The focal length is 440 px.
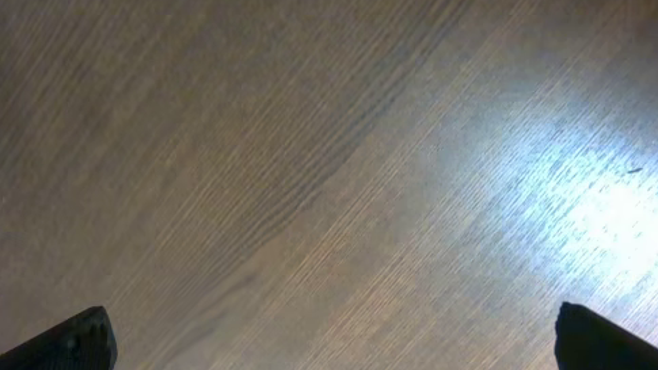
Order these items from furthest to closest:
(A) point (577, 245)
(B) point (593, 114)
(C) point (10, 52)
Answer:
(A) point (577, 245) > (B) point (593, 114) > (C) point (10, 52)

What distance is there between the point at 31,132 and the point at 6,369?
0.27 metres

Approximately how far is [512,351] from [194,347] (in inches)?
9.51

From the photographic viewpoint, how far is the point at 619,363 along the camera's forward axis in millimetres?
75

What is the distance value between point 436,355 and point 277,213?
0.542 feet

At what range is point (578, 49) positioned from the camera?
294 millimetres

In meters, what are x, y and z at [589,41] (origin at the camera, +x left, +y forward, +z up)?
(-0.176, 0.294, 0.097)

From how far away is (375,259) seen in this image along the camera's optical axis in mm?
320

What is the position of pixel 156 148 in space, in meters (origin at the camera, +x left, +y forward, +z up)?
(0.115, 0.292, 0.025)

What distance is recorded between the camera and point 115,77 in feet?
0.92

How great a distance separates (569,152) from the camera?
1.019 feet

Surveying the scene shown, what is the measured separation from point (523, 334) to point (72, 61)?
1.225ft

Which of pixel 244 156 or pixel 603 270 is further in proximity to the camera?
pixel 603 270

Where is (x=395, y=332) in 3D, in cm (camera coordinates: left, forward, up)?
(-5.0, 33.4, -11.1)

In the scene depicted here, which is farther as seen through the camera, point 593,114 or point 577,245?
point 577,245

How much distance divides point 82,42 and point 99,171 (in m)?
0.08

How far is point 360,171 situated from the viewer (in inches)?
11.98

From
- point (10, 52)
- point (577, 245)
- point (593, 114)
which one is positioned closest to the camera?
point (10, 52)

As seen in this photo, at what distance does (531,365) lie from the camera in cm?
34.8

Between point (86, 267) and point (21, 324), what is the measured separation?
2.60 inches

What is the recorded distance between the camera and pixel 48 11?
0.878ft

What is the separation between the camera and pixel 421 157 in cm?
30.5

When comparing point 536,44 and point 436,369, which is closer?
point 536,44
